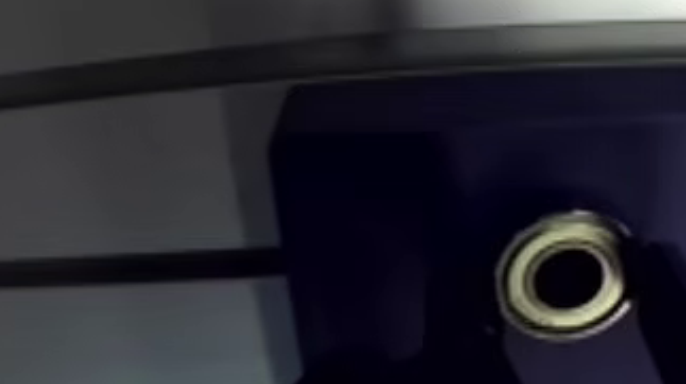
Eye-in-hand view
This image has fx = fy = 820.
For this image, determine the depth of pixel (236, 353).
~21.0 cm
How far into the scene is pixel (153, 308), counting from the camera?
~20.6 cm
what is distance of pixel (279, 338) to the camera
~20.7 cm
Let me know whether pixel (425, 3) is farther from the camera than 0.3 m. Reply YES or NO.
NO
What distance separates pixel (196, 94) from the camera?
~17.7 cm
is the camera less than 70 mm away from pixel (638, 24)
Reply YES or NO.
NO
